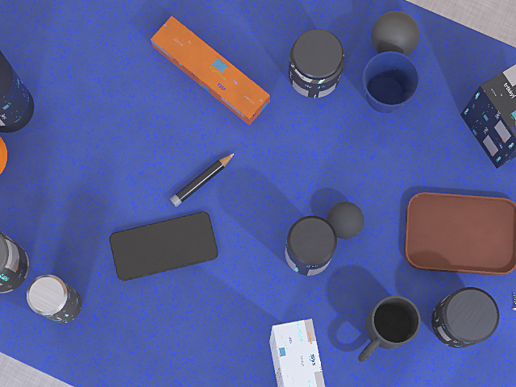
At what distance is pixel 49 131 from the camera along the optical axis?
5.465ft

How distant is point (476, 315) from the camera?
1506 mm

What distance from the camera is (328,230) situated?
1515mm

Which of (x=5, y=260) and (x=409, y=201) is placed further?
(x=409, y=201)

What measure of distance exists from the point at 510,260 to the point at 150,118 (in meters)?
0.56

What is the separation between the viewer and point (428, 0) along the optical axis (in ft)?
8.01

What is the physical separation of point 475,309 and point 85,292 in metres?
0.54

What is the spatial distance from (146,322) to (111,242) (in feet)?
0.40

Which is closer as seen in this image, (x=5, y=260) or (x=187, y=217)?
(x=5, y=260)

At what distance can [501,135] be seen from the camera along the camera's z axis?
1555mm

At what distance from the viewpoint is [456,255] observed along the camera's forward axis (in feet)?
5.34

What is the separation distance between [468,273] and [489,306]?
4.89 inches

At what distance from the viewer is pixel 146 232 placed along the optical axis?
64.14 inches

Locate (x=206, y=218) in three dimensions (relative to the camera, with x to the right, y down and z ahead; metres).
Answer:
(-0.073, 0.036, 1.633)

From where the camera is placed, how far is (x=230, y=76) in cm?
164.4

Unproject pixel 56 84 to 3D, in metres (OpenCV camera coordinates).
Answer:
(-0.295, -0.160, 1.679)

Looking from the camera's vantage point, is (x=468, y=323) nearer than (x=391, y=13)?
Yes

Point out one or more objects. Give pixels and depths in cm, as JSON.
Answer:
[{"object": "can", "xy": [465, 318], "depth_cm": 150.5}, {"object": "phone", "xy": [163, 246], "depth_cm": 162.5}]
